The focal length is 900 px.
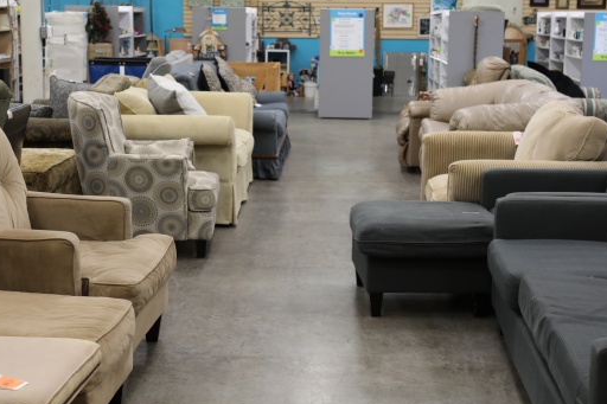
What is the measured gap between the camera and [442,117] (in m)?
7.55

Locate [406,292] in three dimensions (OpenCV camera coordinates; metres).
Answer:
(0.48, 0.42, 4.21)

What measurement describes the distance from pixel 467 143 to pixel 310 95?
346 inches

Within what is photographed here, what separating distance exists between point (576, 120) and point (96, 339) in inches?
116

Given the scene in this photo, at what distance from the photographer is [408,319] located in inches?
168

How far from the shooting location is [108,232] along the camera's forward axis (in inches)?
148

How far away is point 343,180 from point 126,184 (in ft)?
9.70

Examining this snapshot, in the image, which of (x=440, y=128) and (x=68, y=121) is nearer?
(x=68, y=121)

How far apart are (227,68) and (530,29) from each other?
7.79m

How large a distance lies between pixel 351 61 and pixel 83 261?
27.8 ft

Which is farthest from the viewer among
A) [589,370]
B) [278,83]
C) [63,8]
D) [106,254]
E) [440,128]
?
[63,8]

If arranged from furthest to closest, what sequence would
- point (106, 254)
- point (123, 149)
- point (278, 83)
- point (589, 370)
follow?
point (278, 83) → point (123, 149) → point (106, 254) → point (589, 370)

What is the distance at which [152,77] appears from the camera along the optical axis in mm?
6307

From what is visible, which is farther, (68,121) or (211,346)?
(68,121)

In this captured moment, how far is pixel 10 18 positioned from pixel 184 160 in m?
6.86

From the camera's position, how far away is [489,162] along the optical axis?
4.66m

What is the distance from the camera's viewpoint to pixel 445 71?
10.6m

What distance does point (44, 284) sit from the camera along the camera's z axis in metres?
3.06

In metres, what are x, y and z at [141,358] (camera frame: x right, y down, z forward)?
(-0.67, 0.65, 3.72)

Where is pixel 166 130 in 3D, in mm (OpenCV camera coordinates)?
(-883, -459, 5767)

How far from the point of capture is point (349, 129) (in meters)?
10.7

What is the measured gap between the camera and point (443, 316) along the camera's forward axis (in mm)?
4296

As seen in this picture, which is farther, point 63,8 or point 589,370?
point 63,8
